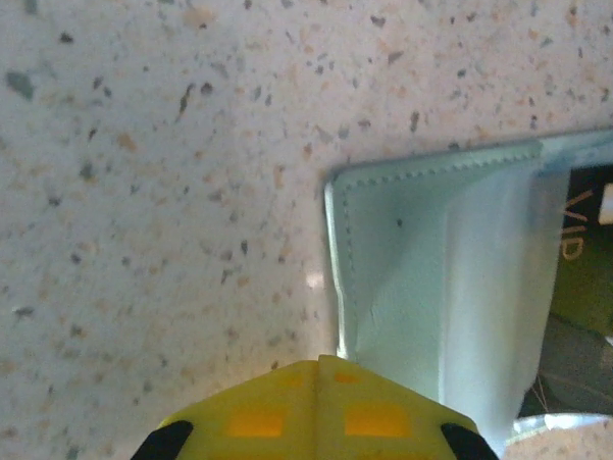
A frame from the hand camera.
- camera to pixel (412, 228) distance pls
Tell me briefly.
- Pixel (412, 228) sits 9.5 cm from the camera.
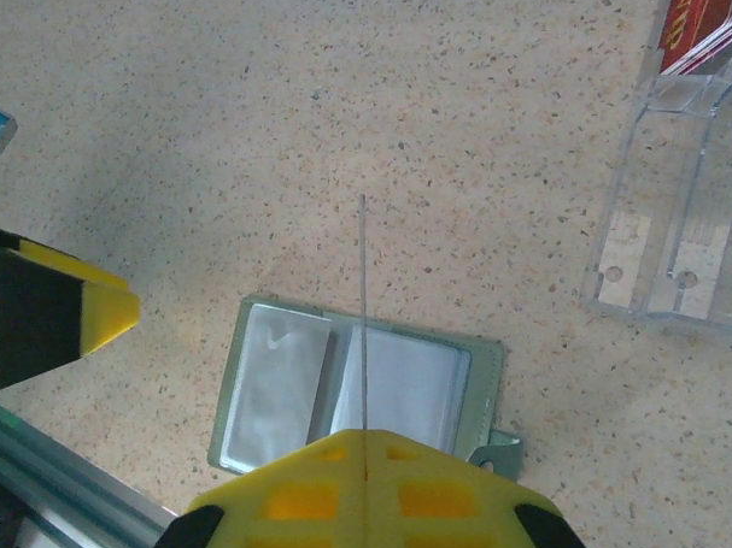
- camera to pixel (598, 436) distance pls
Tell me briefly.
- Pixel (598, 436) sits 21.0 cm from the camera.
